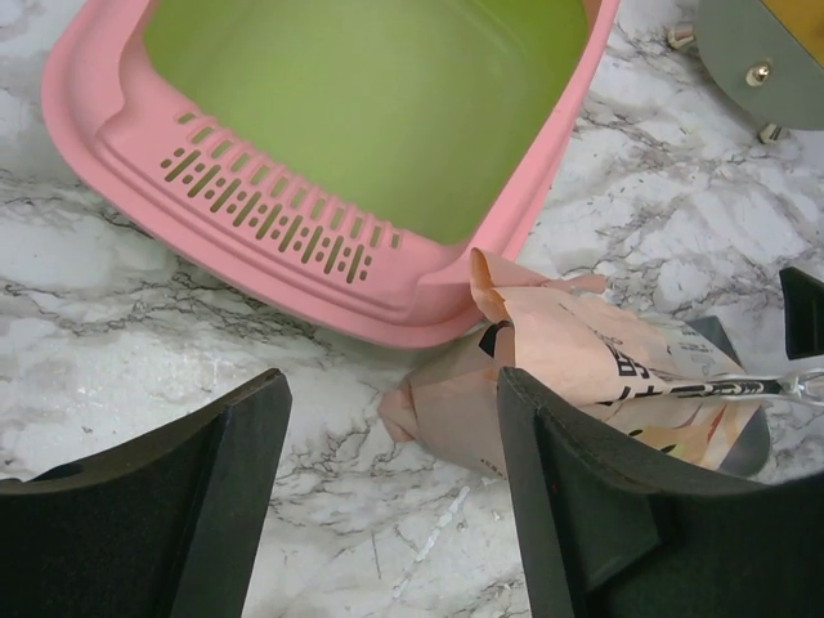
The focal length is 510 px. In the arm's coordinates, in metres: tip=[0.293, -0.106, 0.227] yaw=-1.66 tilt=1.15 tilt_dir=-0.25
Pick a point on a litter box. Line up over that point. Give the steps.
Litter box: at (325, 151)
Going straight down, the gripper lands at: (300, 415)
Gap right in the picture ~ 0.007 m
Gap up in the picture ~ 0.195 m
Picture right, in the arm's axes = (cos(yaw), sin(yaw)) = (cos(-1.66), sin(-1.66)) = (-0.089, -0.996)
Picture up, in the arm's axes = (-sin(yaw), cos(yaw)) = (0.996, -0.089)
Move = gap right * picture right + gap up * picture up = 0.007 * (-0.089, -0.996) + 0.195 * (0.996, -0.089) = (0.194, -0.024) m
Goal = tip + move = (0.293, -0.106) + (0.194, -0.024) = (0.487, -0.130) m
Distance to move = sqrt(0.194**2 + (-0.024)**2) = 0.195 m
Already lined up (within 0.02 m)? 0.195 >= 0.02, so no
